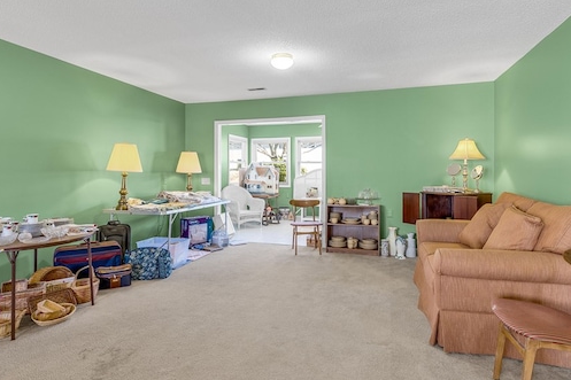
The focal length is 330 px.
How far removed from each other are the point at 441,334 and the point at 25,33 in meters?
4.24

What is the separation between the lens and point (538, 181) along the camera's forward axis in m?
3.31

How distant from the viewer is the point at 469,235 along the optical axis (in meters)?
3.10

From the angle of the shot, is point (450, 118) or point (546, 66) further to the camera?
point (450, 118)

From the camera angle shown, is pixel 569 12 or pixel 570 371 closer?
pixel 570 371

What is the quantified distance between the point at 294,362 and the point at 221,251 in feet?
10.7

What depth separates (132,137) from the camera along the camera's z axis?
188 inches

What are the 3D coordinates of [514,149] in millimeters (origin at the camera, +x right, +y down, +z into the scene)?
(2657, -475, 3956)

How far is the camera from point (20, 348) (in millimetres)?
2305

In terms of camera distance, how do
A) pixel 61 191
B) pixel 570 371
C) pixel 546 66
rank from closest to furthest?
1. pixel 570 371
2. pixel 546 66
3. pixel 61 191

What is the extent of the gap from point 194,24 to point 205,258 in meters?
3.16

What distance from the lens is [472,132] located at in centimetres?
480

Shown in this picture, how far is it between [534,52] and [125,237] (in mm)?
4908

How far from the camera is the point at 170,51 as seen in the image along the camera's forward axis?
3411 millimetres

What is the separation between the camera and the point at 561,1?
2.48 meters

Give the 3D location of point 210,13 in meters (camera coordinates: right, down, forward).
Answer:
(-0.59, -1.40, 2.58)

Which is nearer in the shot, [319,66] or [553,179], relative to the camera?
[553,179]

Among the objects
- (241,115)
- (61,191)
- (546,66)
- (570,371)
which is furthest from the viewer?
(241,115)

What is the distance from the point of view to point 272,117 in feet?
18.6

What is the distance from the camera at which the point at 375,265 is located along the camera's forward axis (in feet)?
14.7

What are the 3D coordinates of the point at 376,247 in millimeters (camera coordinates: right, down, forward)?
(1345, 847, 5069)

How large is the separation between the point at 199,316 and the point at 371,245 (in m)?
3.00

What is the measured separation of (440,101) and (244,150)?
17.0 feet
